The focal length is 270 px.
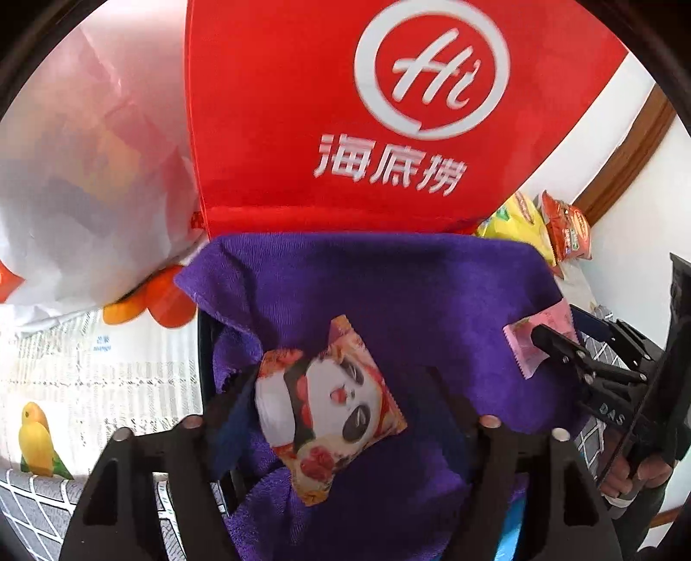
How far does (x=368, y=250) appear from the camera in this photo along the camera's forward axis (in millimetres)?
184

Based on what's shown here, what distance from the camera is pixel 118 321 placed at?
137 millimetres

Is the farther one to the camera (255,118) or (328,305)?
(328,305)

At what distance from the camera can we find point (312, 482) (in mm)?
93

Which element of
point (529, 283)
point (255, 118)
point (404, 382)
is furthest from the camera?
point (529, 283)

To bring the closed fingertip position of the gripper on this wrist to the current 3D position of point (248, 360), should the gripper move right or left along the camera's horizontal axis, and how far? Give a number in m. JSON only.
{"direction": "left", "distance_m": 0.048}

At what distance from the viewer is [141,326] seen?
141 mm

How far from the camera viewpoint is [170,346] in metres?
0.143

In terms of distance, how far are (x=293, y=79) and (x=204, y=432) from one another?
138mm

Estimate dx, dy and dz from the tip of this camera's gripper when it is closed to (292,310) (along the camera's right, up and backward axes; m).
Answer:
(-0.031, 0.028, -0.041)

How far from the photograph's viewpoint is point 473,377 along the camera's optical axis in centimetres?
18.1

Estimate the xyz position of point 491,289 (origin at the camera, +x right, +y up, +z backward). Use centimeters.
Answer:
(14.6, 1.0, -22.7)

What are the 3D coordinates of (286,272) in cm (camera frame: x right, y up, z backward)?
(-3.6, 1.8, -17.4)

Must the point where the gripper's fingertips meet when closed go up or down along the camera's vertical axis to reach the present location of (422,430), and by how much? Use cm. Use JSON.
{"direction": "down", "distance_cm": 5.0}

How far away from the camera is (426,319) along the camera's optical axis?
19.5cm

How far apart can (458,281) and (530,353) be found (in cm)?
9.9

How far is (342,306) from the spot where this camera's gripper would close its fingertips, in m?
0.059

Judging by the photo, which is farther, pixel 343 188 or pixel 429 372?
pixel 343 188

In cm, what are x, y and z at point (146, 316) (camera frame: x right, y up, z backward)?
(-13.2, -1.1, -14.5)

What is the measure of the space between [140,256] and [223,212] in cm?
6.4

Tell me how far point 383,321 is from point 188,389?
13.7 centimetres

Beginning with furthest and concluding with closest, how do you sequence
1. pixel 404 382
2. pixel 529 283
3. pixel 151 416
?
pixel 529 283, pixel 404 382, pixel 151 416

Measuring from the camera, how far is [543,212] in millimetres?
347

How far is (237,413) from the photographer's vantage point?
8.4 cm

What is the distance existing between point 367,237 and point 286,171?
7.3 cm

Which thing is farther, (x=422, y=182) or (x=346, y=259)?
(x=346, y=259)

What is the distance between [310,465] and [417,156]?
6.49 inches
